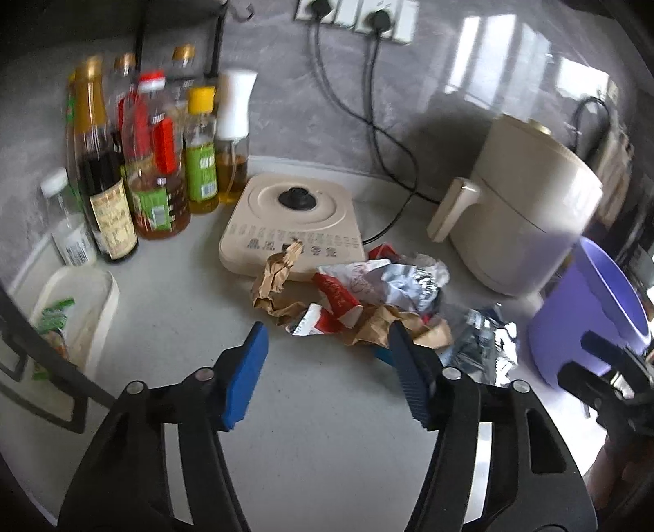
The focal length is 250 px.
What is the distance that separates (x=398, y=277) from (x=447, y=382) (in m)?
0.151

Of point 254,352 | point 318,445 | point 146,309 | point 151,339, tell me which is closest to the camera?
point 254,352

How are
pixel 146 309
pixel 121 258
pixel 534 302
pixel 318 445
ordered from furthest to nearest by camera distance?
1. pixel 534 302
2. pixel 121 258
3. pixel 146 309
4. pixel 318 445

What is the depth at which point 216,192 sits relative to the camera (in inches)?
13.57

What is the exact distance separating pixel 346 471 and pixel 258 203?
0.334m

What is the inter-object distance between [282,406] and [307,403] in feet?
0.071

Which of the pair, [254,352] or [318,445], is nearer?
[254,352]

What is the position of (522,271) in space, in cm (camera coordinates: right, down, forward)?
(29.5, 1.3, 29.6)

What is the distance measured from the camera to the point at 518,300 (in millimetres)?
343

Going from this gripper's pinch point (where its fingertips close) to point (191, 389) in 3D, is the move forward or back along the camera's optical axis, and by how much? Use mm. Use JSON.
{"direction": "back", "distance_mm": 66}

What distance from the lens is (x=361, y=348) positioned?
238mm

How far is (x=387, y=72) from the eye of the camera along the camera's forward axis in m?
0.307

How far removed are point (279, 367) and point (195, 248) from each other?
188mm

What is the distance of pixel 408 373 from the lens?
8.5cm

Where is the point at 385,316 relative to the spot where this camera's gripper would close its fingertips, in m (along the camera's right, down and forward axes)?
(0.050, 0.010, 0.072)

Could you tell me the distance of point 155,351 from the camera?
0.609ft

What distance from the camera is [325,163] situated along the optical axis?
42.1 centimetres

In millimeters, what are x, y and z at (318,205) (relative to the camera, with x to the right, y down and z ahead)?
(-11, -84, 363)

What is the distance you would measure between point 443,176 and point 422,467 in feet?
1.559

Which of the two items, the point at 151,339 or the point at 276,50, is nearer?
the point at 151,339

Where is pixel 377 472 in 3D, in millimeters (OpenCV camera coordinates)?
(42, 171, 150)

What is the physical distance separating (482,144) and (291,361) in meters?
0.498

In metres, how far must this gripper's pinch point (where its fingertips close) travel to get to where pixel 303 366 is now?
0.104

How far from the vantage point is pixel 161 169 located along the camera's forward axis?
235 millimetres

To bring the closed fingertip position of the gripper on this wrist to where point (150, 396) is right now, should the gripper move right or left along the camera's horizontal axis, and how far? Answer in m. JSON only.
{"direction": "left", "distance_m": 0.059}

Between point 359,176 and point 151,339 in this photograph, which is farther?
point 359,176

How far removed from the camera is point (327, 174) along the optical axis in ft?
1.390
